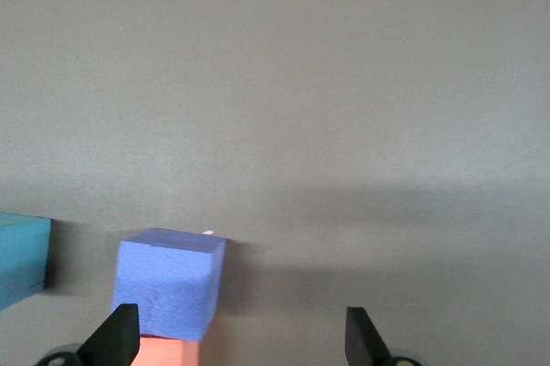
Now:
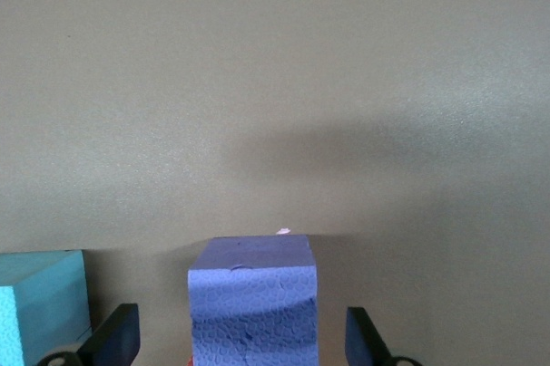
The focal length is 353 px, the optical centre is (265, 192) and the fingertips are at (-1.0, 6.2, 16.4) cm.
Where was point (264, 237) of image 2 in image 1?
[192, 234]
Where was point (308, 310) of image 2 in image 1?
[200, 285]
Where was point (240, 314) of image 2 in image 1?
[151, 279]
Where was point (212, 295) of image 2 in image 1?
[134, 262]
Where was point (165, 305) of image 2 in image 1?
[107, 274]
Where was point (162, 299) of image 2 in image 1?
[106, 268]
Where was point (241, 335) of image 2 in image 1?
[150, 295]
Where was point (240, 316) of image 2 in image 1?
[152, 281]
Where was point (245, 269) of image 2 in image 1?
[162, 247]
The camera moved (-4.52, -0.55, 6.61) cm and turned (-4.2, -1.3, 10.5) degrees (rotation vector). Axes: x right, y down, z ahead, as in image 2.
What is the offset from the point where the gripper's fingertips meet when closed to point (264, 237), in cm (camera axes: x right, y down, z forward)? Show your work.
In image 1: (192, 234)
Lens distortion: small
Corrected for the turn = (192, 234) rotated by (4.2, 1.3, -10.5) degrees = (207, 220)
Parallax in x = 207 - 264 = -57 px
Pixels from centre = 207 - 265 = -58 px
Depth = (focal length × move right - pixels from centre × move ahead) / parallax = (353 × (-4.52) - (-58) × 6.61) / (-57) = (-1595.56 - (-383.38)) / (-57) = -1212.18 / (-57) = 21.3 cm
Right of the camera = (x - centre x) × depth / focal length = (264 - 265) × 21.3 / 353 = -0.1 cm
Down from the camera = (y - centre y) × depth / focal length = (237 - 192) × 21.3 / 353 = 2.7 cm
Offset = (right, down, depth) - fingertips = (-0.1, 2.7, 21.3) - (-1.0, 6.2, 16.4) = (0.9, -3.5, 4.9) cm
Between the fingers? no
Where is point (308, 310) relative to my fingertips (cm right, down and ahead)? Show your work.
In image 1: (200, 285)
Lens distortion: small
Corrected for the turn = (200, 285) rotated by (4.2, 1.3, -10.5) degrees = (225, 267)
Parallax in x = 225 - 308 = -83 px
Pixels from centre = 225 - 265 = -40 px
Depth = (focal length × move right - pixels from centre × move ahead) / parallax = (353 × (-4.52) - (-40) × 6.61) / (-83) = (-1595.56 - (-264.4)) / (-83) = -1331.16 / (-83) = 16.0 cm
Right of the camera = (x - centre x) × depth / focal length = (308 - 265) × 16.0 / 353 = 1.9 cm
Down from the camera = (y - centre y) × depth / focal length = (310 - 192) × 16.0 / 353 = 5.3 cm
Offset = (right, down, depth) - fingertips = (1.9, 5.3, 16.0) - (-1.0, 6.2, 16.4) = (2.9, -0.9, -0.4) cm
Between the fingers? maybe
